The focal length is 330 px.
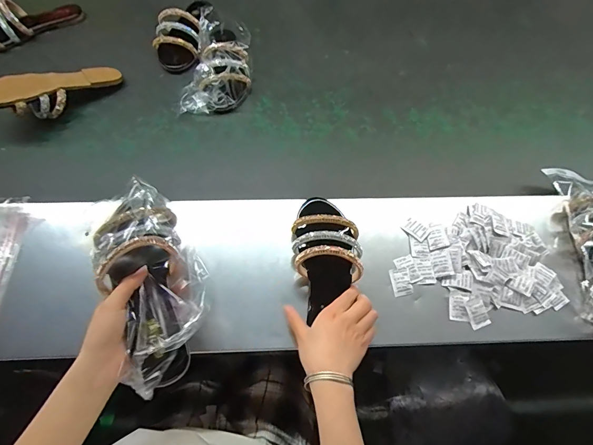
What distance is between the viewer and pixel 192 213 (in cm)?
53.8

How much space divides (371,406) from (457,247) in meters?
0.79

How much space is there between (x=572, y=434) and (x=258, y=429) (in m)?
1.19

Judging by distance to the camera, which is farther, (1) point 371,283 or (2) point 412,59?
(2) point 412,59

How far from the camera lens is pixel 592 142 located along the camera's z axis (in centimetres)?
73.0

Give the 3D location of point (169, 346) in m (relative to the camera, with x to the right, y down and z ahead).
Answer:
(-0.125, 0.122, 0.330)

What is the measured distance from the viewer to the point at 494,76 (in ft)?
2.49

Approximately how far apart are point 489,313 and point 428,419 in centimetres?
68.8

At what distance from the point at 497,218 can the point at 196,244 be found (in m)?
0.49

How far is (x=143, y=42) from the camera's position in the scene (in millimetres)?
919

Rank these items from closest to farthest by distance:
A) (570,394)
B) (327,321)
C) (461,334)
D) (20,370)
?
(327,321) → (461,334) → (20,370) → (570,394)

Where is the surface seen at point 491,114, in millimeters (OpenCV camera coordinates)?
(411, -229, 706)

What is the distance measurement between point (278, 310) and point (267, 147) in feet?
1.11

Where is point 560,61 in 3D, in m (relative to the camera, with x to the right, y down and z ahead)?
(0.630, -0.382, 0.797)

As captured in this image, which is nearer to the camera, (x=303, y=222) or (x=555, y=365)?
(x=303, y=222)

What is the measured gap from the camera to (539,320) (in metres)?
0.49

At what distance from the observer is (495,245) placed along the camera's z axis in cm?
51.9

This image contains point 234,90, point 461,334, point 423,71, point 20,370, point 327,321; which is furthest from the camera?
point 20,370

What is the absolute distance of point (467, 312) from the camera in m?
0.49

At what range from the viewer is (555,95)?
0.74 metres

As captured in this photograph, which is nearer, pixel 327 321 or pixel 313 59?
pixel 327 321

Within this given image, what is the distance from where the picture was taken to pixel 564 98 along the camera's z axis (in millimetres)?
741

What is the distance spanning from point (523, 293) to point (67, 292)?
0.67m
